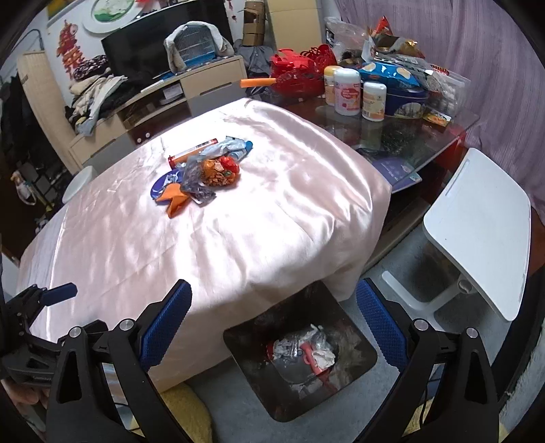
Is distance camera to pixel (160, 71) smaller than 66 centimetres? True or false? false
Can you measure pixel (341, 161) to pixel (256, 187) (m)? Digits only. 0.123
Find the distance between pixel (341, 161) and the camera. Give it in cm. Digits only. 27.0
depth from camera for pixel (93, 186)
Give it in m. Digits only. 0.419
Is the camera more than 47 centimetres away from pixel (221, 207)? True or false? false
